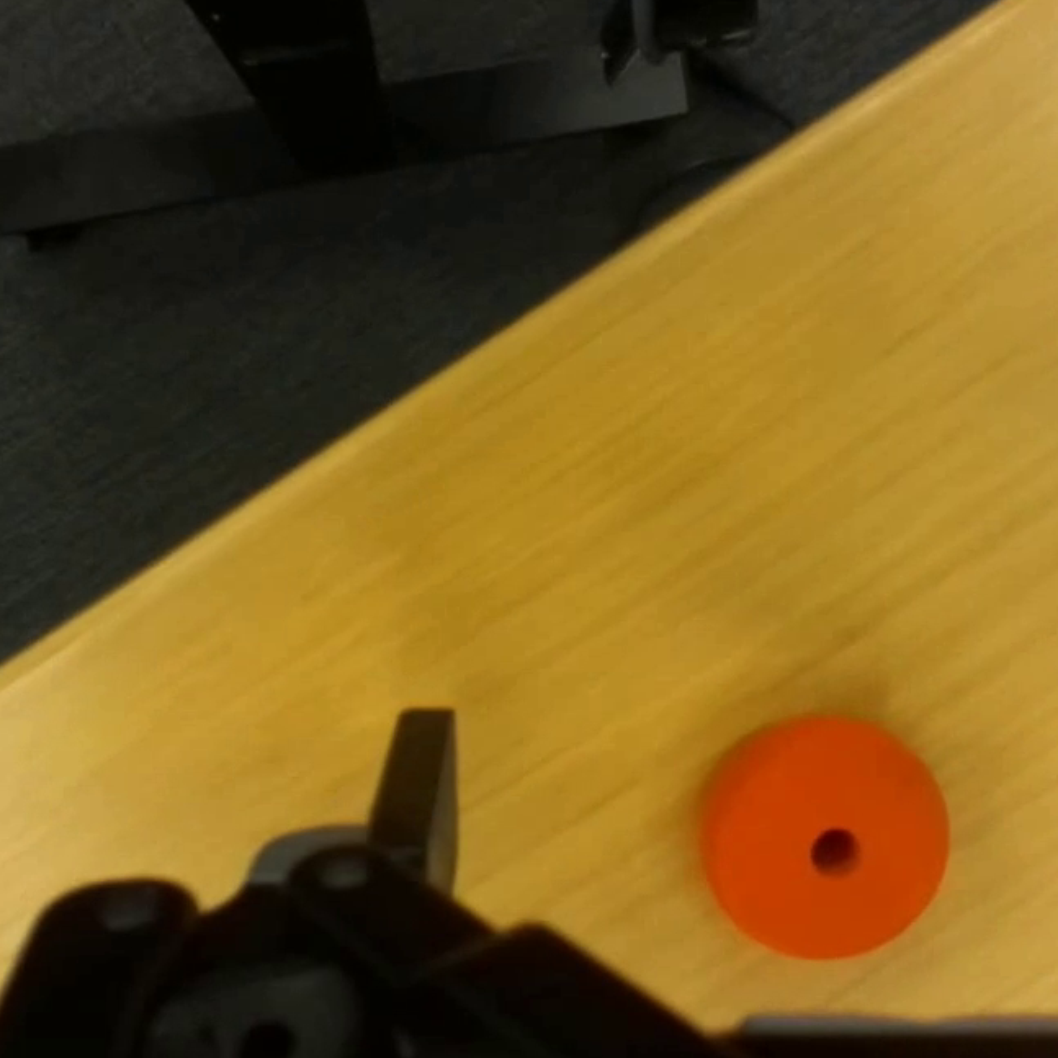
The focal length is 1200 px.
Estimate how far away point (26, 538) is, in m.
1.186
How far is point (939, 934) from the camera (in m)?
0.194
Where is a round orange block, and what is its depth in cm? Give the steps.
Location: (821, 811)
Edge pixels: (702, 837), (947, 837)
Span in the image = 947 - 702 = 245 px
Actual span: about 3.7 cm
Distance = focal length * actual span / span in the image = 1200 * 3.7 / 245 = 18.1 cm
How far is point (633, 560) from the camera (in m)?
0.176
